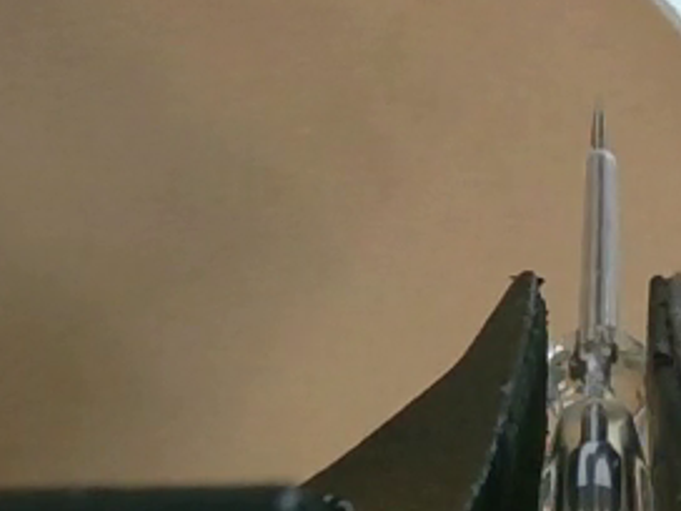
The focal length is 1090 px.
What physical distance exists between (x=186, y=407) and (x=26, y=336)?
31 millimetres

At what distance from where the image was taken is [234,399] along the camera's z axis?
0.216m

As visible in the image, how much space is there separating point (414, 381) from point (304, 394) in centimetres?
2.6

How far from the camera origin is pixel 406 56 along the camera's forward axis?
241mm

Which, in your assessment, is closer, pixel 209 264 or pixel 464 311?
pixel 209 264

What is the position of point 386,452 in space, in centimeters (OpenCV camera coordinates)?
(0.4, 1.6, 9.3)

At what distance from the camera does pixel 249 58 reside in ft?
0.721

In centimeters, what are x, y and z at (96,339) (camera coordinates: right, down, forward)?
(-4.0, 1.4, 20.4)

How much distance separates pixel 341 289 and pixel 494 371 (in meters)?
0.120

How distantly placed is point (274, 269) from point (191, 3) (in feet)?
0.175

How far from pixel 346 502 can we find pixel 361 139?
0.160 meters

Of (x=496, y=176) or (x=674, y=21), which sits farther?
(x=674, y=21)

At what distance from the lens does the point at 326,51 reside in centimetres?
22.9

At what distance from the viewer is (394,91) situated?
23.9 centimetres

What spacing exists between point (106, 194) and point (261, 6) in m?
0.048

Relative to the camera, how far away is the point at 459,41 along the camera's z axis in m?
0.249

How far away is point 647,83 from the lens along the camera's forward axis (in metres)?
0.275

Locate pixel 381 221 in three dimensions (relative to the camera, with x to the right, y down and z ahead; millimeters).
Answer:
(9, -7, 237)

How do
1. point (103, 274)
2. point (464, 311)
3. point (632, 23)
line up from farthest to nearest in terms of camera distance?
point (632, 23), point (464, 311), point (103, 274)

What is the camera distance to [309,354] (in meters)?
0.225

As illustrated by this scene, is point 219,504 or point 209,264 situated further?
point 209,264

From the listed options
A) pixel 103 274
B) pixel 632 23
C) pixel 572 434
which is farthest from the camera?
pixel 632 23

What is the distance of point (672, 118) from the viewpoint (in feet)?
0.919
